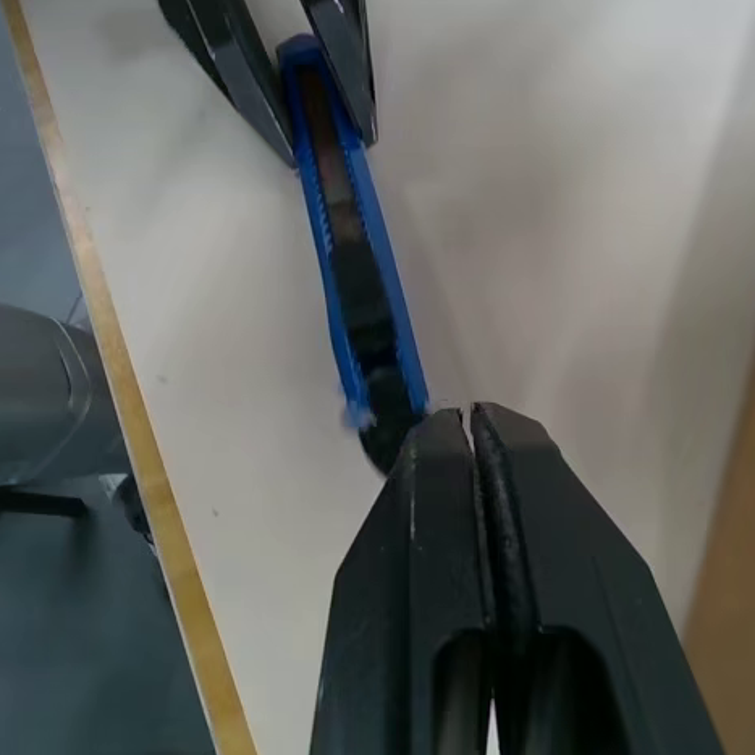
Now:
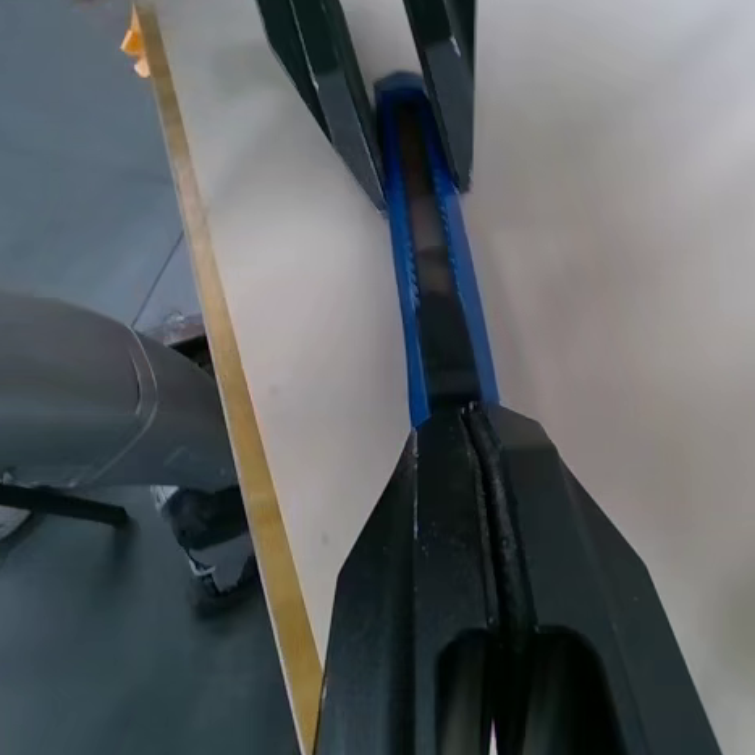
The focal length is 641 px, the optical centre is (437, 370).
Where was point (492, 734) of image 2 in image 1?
on the gripper
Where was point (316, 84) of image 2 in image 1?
moved
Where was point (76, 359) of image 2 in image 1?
out of view
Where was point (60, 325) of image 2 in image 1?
out of view
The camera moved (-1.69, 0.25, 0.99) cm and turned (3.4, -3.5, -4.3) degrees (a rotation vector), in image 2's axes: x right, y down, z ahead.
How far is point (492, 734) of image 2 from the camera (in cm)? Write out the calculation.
Match in image 1: it moves with the camera, so can't triangulate
Depth ≈ 6.2 cm
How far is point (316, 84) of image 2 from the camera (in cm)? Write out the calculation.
Match in image 1: it moved, so can't triangulate
Depth ≈ 12.3 cm
